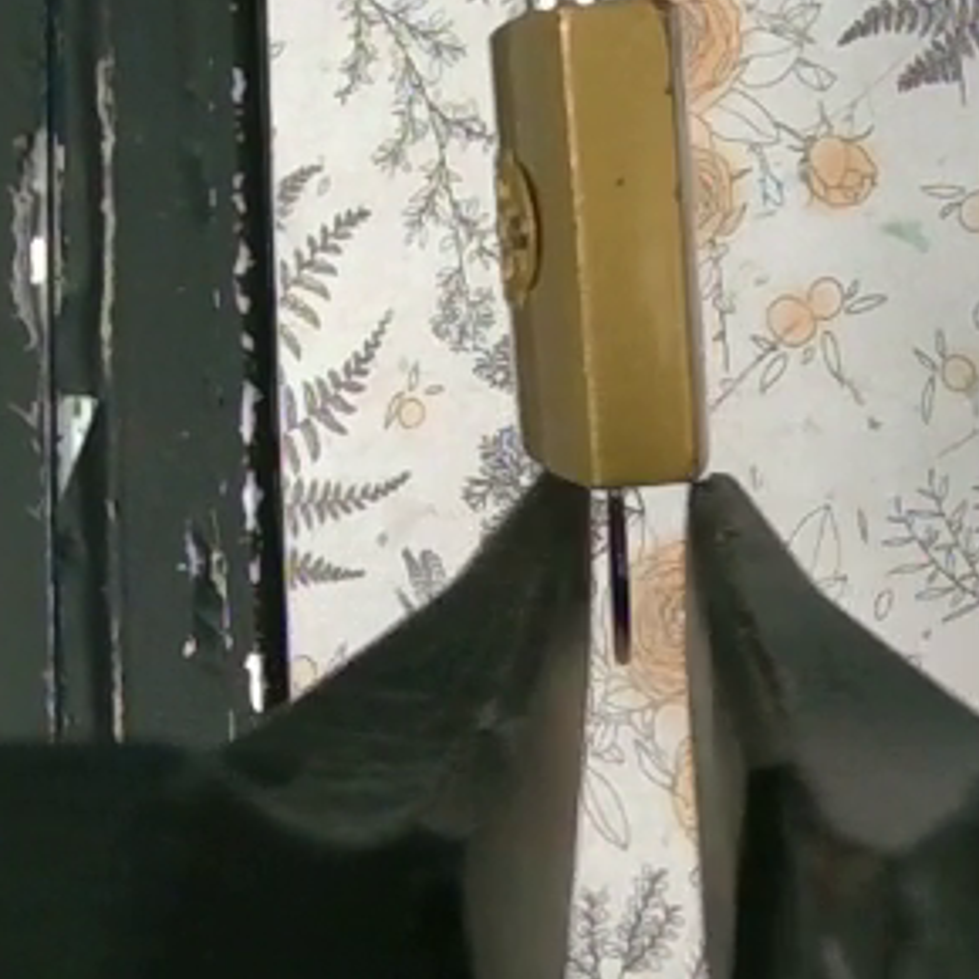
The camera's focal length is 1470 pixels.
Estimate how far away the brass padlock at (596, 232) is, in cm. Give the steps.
Physical span ≈ 3.9 cm
Edges: (580, 4), (614, 489)
Span in the image = √((614 - 580)² + (489 - 4)²) = 486 px
Distance from the camera = focal length × physical span / span in the image = 1470 × 3.9 / 486 = 11.8 cm
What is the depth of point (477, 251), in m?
0.383
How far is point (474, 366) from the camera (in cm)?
37.9
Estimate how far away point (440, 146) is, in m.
0.390
